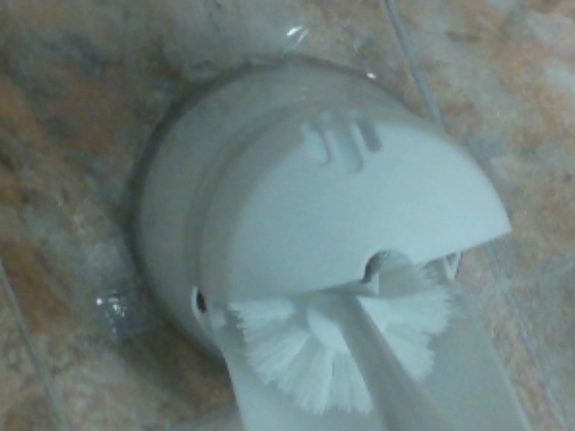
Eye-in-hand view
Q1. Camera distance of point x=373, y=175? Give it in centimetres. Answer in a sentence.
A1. I'd say 32.4cm.

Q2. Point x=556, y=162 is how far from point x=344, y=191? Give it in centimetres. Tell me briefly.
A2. 20.0cm

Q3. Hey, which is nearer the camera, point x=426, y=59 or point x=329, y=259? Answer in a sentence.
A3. Point x=329, y=259 is nearer the lens.

